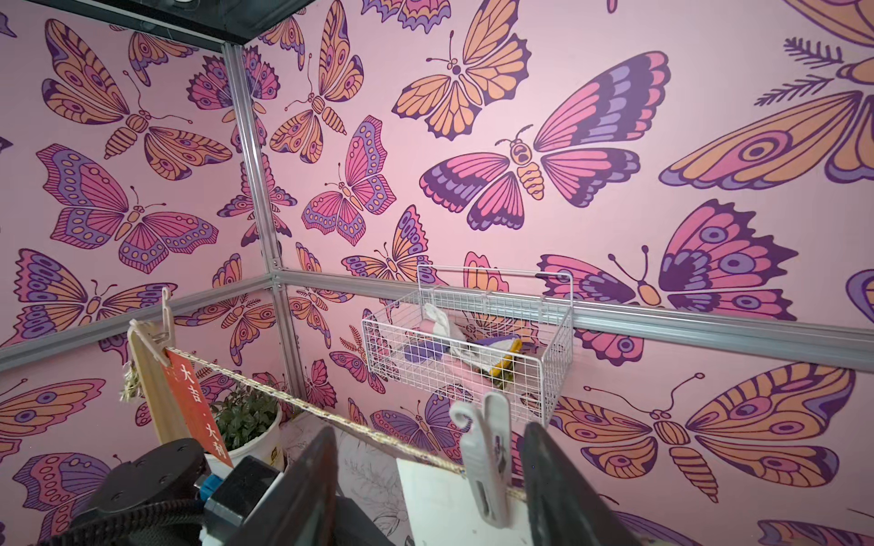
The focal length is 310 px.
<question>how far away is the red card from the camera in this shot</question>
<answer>0.327 m</answer>
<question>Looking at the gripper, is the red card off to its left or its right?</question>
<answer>left</answer>
